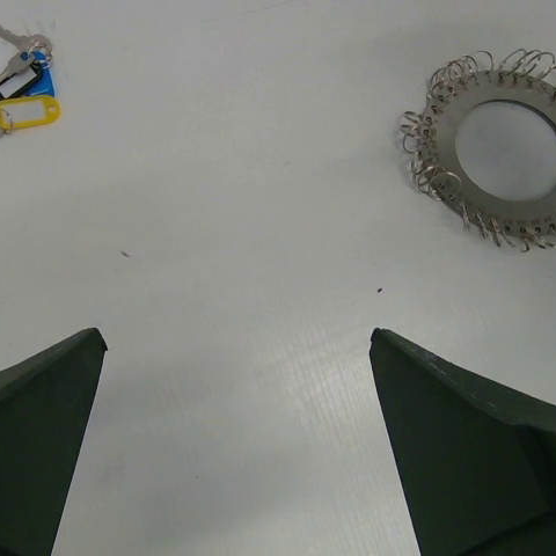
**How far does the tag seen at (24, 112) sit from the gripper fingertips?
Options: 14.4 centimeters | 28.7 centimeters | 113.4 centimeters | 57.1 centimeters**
28.7 centimeters

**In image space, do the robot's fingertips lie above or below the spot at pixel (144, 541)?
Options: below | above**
above

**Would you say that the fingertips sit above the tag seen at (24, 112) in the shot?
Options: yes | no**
no

